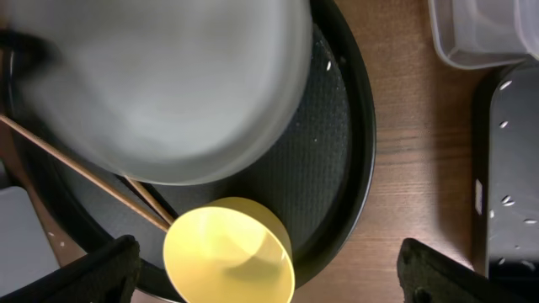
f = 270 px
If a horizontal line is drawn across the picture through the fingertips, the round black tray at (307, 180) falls above it.
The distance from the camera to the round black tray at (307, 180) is 10 inches.
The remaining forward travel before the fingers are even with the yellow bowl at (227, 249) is 5 inches.
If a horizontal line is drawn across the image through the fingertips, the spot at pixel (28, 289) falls below it.
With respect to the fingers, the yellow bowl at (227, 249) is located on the left.
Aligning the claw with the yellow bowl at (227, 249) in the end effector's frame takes 2 inches left and 5 inches down.
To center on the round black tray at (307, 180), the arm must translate right.
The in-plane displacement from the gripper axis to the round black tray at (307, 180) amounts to 1 inch to the right and 2 inches down.
